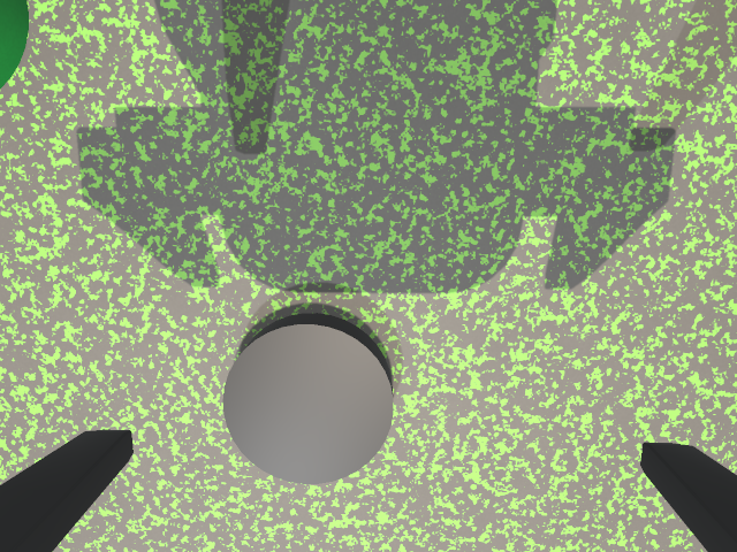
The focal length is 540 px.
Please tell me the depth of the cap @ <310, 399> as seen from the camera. 15 centimetres
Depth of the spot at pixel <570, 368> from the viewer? 16 centimetres
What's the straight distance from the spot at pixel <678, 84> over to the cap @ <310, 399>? 13 centimetres
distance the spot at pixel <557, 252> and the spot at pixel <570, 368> 3 centimetres
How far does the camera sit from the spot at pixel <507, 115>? 14 centimetres
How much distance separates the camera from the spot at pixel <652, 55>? 14 centimetres
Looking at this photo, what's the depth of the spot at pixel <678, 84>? 14 centimetres
